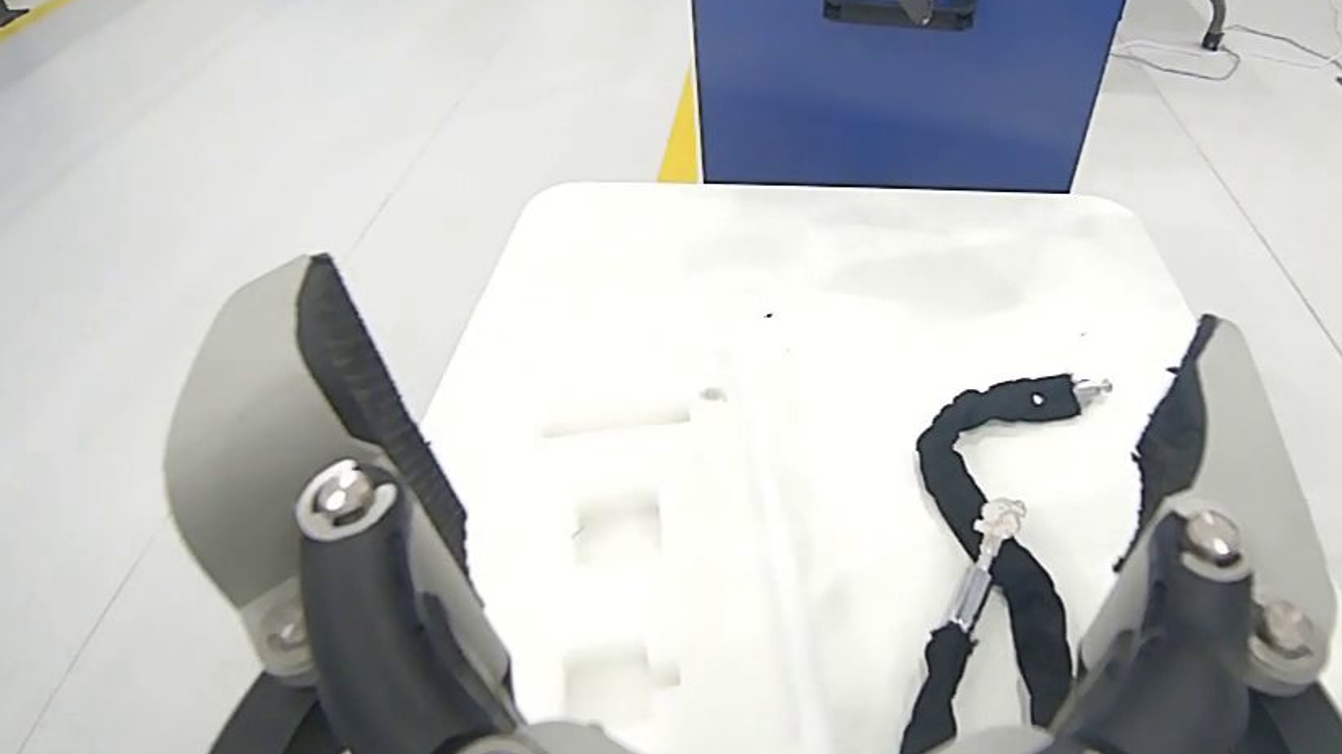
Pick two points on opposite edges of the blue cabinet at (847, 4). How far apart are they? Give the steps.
Physical size ≈ 40.9 cm
Opposite edges: (691, 1), (1122, 12)
Size in pixels = √((1122 − 691)² + (12 − 1)²) = 431 px
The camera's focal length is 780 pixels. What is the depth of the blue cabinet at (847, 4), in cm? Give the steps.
Depth = focal length × physical size ÷ size in pixels = 780 × 40.9 ÷ 431 = 74.0 cm
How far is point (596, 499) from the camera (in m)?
0.47
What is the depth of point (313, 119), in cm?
204.9
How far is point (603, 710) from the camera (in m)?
0.38
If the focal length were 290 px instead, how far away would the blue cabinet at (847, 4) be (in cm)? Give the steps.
Depth = focal length × physical size ÷ size in pixels = 290 × 40.9 ÷ 431 = 27.5 cm
